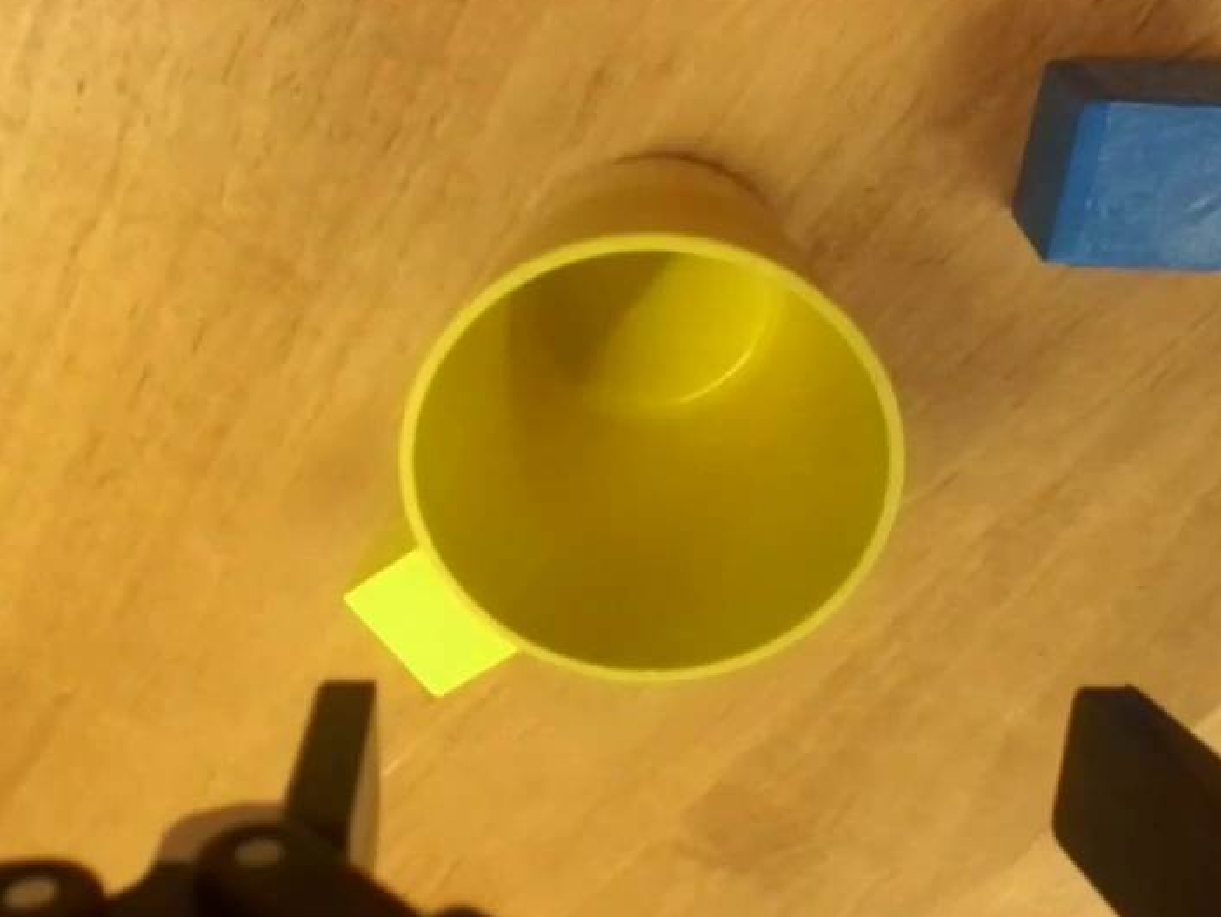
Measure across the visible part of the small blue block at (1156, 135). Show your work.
True span: about 3.6 cm
Edges: (1151, 267), (1159, 61)
Apparent span = sqrt((1159 - 1151)^2 + (267 - 61)^2) = 206 px
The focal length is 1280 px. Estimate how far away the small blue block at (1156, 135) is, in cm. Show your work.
Distance = focal length * true span / apparent span = 1280 * 3.6 / 206 = 22.4 cm
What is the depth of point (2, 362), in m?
0.297
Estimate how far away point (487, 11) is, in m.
0.242
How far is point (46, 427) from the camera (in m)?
0.305
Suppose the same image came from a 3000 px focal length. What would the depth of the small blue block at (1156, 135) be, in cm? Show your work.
Distance = focal length * true span / apparent span = 3000 * 3.6 / 206 = 52.4 cm
